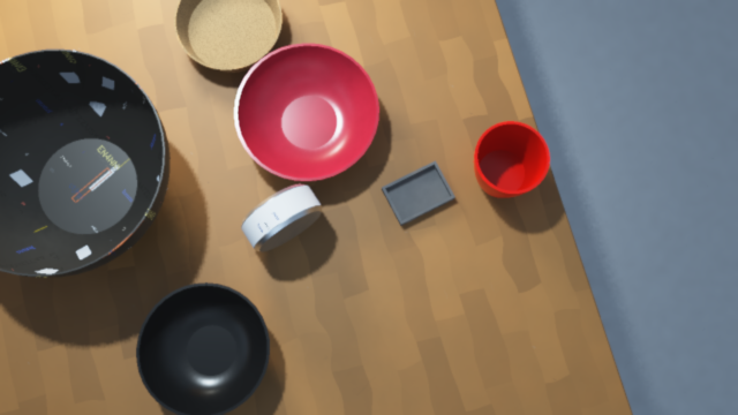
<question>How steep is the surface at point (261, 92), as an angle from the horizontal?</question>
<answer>46°.</answer>
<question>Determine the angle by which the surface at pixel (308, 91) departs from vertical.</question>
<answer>84°.</answer>
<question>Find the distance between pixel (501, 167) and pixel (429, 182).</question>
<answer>3.3 inches.</answer>
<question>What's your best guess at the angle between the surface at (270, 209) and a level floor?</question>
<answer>8°.</answer>
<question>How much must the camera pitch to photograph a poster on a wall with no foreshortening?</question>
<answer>78°.</answer>
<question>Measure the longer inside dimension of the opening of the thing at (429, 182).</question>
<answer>2.5 inches.</answer>
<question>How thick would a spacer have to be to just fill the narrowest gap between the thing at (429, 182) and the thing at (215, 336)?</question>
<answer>7.2 inches.</answer>
